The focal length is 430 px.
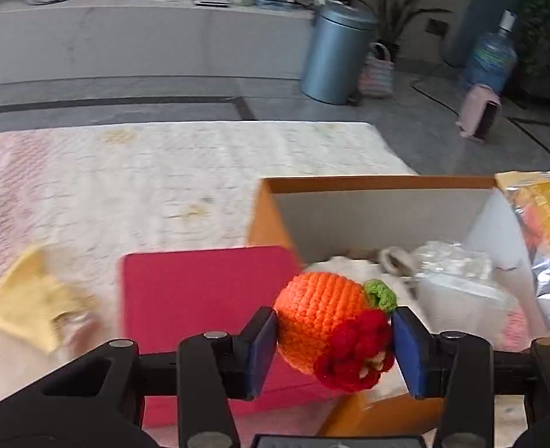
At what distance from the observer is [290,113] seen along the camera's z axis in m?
1.60

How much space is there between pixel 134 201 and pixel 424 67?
7.297 feet

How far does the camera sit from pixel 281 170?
0.55 metres

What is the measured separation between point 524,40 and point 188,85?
1983 mm

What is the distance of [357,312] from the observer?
13.8 centimetres

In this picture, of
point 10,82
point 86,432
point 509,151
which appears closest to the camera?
point 86,432

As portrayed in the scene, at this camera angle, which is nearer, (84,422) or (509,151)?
(84,422)

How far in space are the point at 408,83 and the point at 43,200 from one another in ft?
6.71

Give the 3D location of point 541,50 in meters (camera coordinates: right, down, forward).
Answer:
(1.557, -1.049, 2.071)

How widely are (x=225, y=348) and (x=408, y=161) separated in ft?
4.85

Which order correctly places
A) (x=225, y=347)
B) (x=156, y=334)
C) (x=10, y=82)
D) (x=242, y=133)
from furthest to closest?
1. (x=10, y=82)
2. (x=242, y=133)
3. (x=156, y=334)
4. (x=225, y=347)

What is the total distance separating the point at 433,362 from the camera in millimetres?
98

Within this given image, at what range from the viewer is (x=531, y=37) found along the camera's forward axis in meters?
2.08

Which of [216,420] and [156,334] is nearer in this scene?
[216,420]

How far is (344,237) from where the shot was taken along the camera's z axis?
0.41m

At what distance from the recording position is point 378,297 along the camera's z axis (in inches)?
5.82

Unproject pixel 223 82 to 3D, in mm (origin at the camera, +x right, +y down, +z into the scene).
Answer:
(-221, -571, 1700)

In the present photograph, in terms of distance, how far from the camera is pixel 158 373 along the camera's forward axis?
9.6cm

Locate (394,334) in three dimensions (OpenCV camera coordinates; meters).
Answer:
(0.038, 0.036, 0.133)

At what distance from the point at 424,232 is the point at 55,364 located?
0.38 metres

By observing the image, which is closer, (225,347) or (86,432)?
(86,432)

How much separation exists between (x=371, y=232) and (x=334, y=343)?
0.29m

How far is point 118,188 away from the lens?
0.47 metres
